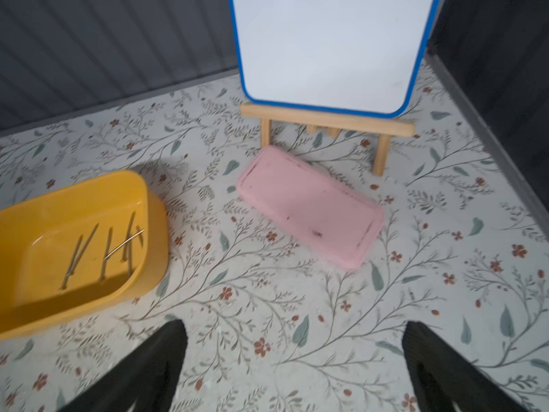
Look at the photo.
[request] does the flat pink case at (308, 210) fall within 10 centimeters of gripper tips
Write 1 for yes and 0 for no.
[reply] 0
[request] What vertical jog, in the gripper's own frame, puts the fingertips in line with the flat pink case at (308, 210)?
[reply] 6.0 centimeters down
